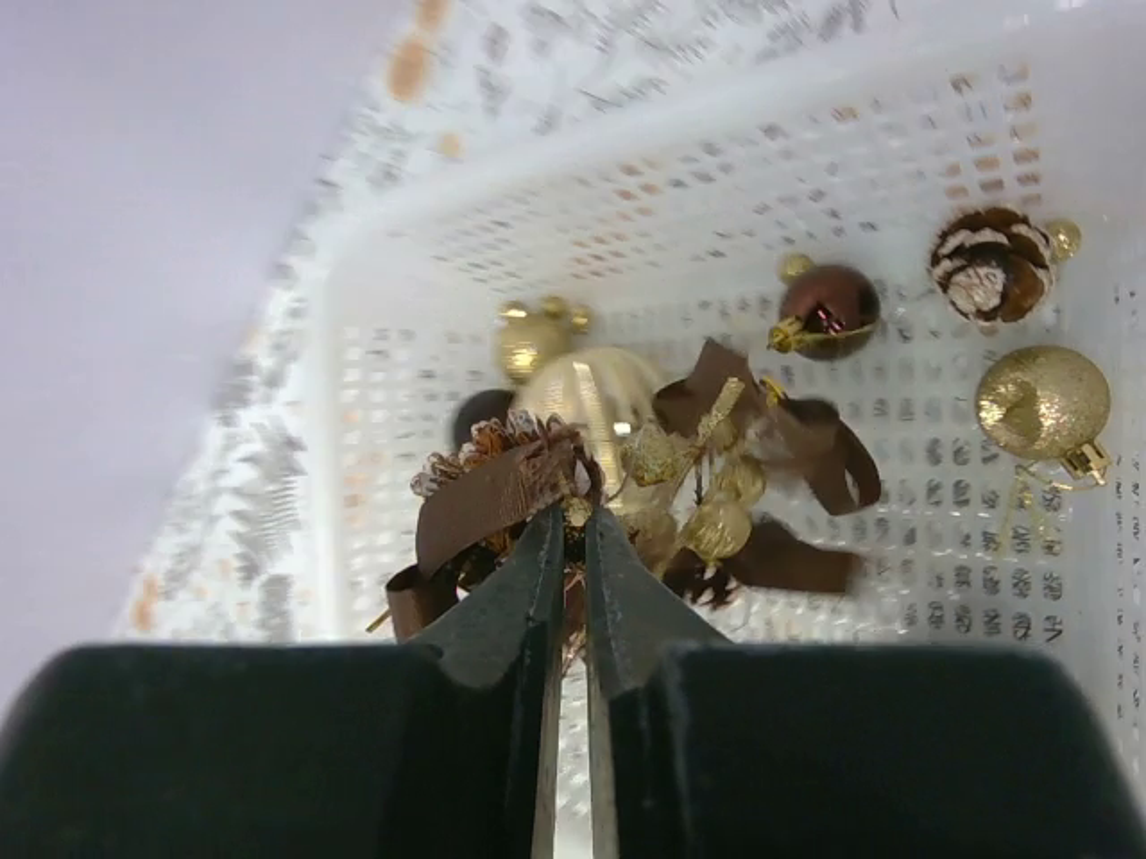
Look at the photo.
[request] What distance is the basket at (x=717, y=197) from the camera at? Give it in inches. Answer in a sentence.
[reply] From the viewpoint of this photo, the basket at (x=717, y=197) is 10.1 inches away.
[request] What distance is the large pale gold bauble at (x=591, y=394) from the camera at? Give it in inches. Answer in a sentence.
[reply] From the viewpoint of this photo, the large pale gold bauble at (x=591, y=394) is 11.2 inches away.
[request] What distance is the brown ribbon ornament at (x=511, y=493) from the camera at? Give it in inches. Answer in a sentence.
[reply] From the viewpoint of this photo, the brown ribbon ornament at (x=511, y=493) is 5.7 inches away.
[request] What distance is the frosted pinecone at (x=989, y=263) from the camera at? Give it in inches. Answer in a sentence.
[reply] From the viewpoint of this photo, the frosted pinecone at (x=989, y=263) is 8.8 inches away.
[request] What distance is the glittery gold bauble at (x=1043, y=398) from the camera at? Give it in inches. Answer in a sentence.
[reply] From the viewpoint of this photo, the glittery gold bauble at (x=1043, y=398) is 8.7 inches away.
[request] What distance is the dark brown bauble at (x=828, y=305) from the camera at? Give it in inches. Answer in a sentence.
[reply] From the viewpoint of this photo, the dark brown bauble at (x=828, y=305) is 10.1 inches away.
